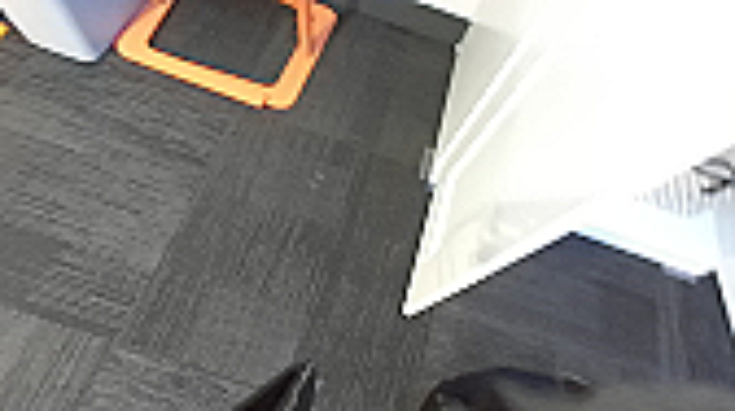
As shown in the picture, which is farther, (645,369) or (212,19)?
(212,19)

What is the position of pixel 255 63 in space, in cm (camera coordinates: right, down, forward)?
(-29.6, -42.5, 108.6)

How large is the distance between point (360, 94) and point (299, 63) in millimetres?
192

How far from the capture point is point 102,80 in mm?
982

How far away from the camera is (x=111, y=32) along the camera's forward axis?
3.302ft

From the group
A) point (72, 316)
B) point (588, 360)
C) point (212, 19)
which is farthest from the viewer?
point (212, 19)

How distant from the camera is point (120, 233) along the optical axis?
0.840 m

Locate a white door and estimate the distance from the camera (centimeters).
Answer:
(492, 233), 58.4 centimeters

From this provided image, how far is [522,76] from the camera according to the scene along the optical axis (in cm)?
70.9

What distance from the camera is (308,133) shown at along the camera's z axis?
1035 millimetres

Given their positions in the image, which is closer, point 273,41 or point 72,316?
point 72,316

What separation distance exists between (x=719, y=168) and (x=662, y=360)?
1.804 ft

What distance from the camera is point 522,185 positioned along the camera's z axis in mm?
556

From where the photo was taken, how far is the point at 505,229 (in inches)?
21.67

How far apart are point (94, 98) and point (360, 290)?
2.639 ft

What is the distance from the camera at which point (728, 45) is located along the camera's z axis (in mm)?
310

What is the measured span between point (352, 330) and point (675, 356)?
33.06 inches

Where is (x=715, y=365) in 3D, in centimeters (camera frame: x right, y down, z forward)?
(91.0, 38.4, 100.5)
